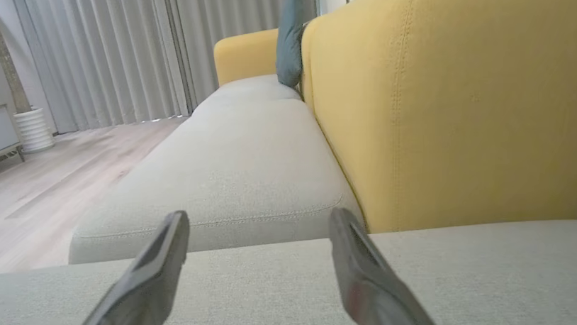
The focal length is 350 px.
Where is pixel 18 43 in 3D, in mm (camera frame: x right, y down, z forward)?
(-2698, -1200, 3301)

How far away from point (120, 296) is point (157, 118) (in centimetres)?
394.6

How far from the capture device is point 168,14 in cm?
343.6

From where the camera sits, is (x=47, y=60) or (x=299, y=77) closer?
(x=299, y=77)

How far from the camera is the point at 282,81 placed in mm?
2014

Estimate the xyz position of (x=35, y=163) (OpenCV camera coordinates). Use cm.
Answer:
(-200.9, 0.0, 258.2)

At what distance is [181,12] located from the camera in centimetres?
345.1

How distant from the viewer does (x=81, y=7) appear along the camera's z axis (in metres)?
3.383

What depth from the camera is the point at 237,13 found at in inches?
137.75

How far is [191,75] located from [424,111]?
11.368ft

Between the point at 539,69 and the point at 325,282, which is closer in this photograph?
the point at 325,282

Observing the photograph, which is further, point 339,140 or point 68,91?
point 68,91

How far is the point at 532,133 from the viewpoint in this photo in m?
0.493

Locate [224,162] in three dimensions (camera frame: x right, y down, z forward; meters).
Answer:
(-0.144, -0.001, 0.775)

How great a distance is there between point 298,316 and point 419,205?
310 millimetres

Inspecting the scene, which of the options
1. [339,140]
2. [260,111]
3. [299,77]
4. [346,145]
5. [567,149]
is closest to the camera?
[567,149]

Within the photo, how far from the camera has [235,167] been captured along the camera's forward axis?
2.438ft

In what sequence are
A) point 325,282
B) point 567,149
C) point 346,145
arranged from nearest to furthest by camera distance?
point 325,282 < point 567,149 < point 346,145

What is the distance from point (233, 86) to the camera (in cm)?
231.9

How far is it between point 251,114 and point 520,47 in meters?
0.916

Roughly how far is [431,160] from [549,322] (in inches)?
10.45

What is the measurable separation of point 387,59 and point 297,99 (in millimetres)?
1091

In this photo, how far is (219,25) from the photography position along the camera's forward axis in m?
3.515
